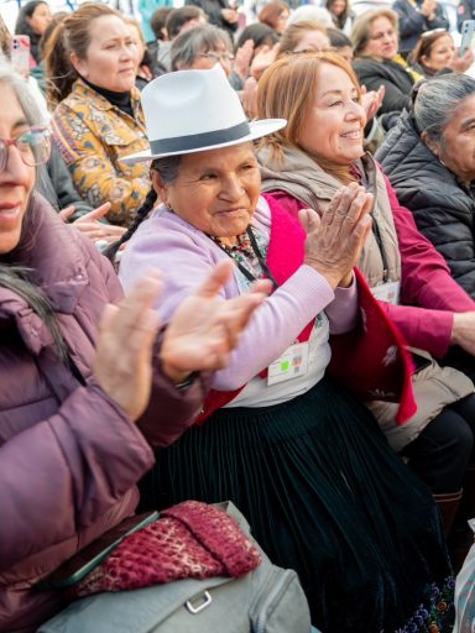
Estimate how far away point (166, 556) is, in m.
1.55
